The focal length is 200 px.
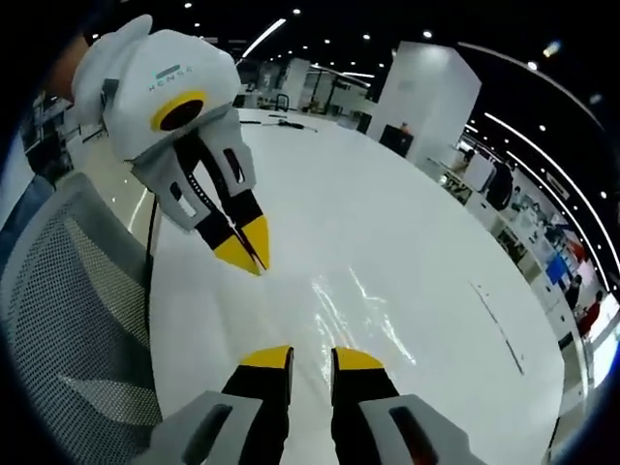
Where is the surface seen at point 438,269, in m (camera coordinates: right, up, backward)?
(0.264, -0.054, -0.364)

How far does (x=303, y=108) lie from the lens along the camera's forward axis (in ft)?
15.83

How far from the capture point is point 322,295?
253 mm

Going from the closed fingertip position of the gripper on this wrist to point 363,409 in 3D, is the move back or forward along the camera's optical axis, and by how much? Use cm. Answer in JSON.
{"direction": "back", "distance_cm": 7.8}

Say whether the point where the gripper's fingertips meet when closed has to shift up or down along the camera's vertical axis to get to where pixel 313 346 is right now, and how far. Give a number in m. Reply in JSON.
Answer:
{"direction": "down", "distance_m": 0.055}

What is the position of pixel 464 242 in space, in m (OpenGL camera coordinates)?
(0.483, 0.005, -0.512)

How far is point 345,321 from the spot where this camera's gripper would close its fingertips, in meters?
0.12

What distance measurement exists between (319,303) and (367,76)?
20.386 feet

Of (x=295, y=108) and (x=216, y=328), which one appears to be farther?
(x=295, y=108)

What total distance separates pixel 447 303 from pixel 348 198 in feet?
1.04

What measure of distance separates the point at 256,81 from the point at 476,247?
231.93 inches

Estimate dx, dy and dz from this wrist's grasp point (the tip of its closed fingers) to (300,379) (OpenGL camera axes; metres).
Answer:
(-0.022, -0.079, -0.042)

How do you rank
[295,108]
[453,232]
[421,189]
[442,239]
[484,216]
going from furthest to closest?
[295,108], [484,216], [421,189], [453,232], [442,239]

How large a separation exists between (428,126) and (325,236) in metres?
2.50

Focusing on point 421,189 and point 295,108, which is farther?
point 295,108

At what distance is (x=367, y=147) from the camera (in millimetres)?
1017

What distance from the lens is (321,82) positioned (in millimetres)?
4375

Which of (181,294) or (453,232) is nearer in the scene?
(181,294)

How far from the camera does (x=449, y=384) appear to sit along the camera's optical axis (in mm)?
184

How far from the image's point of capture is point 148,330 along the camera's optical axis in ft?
0.51

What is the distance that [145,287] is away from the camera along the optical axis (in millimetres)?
200

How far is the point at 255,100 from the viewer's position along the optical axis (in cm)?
391.7

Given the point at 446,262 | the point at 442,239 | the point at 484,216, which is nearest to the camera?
the point at 446,262

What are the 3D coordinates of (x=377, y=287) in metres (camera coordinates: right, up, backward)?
(0.098, -0.064, -0.287)

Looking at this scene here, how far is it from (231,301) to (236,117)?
18.6 cm

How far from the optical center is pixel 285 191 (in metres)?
0.42

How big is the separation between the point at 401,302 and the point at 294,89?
599.9cm
